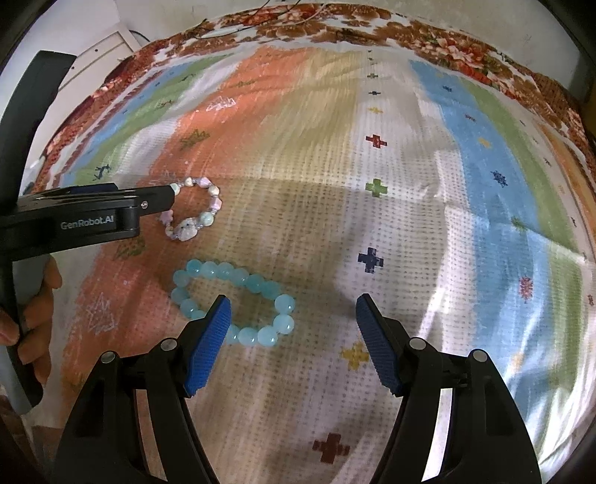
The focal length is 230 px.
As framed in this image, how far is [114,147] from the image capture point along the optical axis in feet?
0.74

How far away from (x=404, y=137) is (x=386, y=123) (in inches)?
1.10

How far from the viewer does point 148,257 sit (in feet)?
0.50

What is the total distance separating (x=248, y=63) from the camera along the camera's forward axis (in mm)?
312

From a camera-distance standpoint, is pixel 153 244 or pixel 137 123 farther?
pixel 137 123

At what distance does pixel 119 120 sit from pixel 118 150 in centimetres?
16.1

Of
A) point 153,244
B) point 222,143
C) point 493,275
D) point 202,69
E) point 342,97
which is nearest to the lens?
point 493,275

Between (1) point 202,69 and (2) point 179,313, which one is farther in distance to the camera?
(1) point 202,69

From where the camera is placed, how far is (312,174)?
0.559ft

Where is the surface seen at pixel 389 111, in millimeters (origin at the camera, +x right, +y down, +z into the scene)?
(102, -147, 208)

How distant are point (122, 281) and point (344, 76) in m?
0.36

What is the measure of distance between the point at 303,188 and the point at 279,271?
0.212 feet

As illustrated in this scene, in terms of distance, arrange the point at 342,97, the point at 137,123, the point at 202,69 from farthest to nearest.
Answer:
the point at 202,69, the point at 137,123, the point at 342,97

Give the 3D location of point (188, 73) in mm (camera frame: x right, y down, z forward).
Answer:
(-232, -362, 345)

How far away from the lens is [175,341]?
0.241ft

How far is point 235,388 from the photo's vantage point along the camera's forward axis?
0.11 metres

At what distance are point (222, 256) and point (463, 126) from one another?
0.30 metres

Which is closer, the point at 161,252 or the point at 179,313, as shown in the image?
the point at 179,313

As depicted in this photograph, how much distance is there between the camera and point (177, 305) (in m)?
0.13

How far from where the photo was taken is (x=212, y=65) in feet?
1.06

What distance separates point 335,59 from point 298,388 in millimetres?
452

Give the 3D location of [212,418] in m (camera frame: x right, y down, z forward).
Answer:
(-0.049, 0.102, 0.098)

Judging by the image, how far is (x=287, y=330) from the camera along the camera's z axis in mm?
121
